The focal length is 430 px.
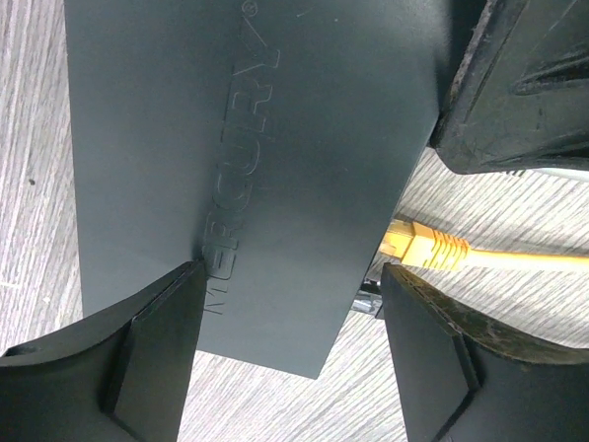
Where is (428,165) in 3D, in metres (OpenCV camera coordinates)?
(0.046, -0.019, 0.146)

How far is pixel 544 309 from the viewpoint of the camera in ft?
0.58

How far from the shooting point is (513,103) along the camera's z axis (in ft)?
0.30

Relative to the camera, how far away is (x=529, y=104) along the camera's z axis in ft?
0.30

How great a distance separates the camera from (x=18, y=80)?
143 mm

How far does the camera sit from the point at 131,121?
0.393 feet

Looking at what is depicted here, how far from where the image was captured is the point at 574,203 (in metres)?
0.15

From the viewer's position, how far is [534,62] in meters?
0.08

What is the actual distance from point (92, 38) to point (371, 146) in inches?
3.06

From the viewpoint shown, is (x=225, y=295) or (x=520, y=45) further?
(x=225, y=295)

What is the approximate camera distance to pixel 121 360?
0.267 ft

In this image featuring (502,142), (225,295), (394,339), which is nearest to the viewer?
(502,142)

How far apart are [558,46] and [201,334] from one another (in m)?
0.15

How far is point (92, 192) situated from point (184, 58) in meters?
0.06

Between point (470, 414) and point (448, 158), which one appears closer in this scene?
point (470, 414)

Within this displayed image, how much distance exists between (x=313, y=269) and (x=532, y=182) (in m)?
0.08

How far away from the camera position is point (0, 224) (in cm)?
18.1

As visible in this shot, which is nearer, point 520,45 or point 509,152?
point 520,45

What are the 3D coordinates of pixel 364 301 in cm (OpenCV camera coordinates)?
(2.9, 3.3, 17.6)

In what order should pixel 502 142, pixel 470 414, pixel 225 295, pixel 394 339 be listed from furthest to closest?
pixel 225 295 > pixel 394 339 > pixel 502 142 > pixel 470 414

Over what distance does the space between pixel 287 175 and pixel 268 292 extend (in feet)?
0.16

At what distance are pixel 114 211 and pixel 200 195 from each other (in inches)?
1.18

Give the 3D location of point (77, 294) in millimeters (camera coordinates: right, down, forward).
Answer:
(-103, 35, 202)
